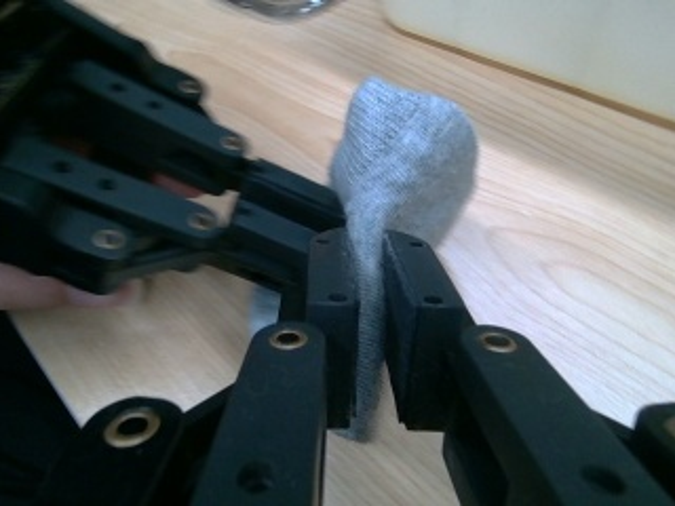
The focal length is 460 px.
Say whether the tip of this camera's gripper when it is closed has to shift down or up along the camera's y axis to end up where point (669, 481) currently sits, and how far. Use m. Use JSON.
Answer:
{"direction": "down", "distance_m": 0.020}

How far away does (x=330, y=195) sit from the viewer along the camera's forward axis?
0.127 metres

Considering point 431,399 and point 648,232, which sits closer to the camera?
point 431,399

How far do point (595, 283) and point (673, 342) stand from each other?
26mm

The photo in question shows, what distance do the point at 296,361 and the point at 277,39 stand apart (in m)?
0.228

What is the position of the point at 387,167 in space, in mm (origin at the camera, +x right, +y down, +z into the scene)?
(10, -17, 90)

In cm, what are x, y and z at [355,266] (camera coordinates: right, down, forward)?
(0.3, 0.3, 9.0)

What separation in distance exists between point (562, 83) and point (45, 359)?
0.226m

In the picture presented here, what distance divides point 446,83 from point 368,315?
0.496 feet

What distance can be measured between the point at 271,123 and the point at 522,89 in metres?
0.111

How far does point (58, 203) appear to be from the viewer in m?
0.101

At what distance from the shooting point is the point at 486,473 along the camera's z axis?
0.206 feet

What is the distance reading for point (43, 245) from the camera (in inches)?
3.92

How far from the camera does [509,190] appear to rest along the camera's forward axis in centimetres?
17.0

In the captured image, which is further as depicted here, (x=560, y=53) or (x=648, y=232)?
(x=560, y=53)

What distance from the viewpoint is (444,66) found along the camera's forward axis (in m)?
0.215

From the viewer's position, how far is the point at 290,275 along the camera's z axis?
0.116 m

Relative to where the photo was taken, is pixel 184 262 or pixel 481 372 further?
pixel 184 262

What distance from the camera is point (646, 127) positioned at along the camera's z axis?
0.178 meters

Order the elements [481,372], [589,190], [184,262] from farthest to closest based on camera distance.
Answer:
[589,190]
[184,262]
[481,372]

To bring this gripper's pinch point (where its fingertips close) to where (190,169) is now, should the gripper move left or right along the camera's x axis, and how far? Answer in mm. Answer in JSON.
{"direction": "left", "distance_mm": 50}

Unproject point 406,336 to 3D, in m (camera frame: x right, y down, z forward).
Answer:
(0.011, 0.014, 0.076)

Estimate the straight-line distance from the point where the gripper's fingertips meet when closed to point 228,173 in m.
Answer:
0.052

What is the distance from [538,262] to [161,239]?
0.385 feet

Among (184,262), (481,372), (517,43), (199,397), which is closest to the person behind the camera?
(481,372)

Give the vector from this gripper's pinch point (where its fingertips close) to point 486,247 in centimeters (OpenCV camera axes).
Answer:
(4.5, -0.8, 4.6)

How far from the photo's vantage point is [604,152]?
0.570 ft
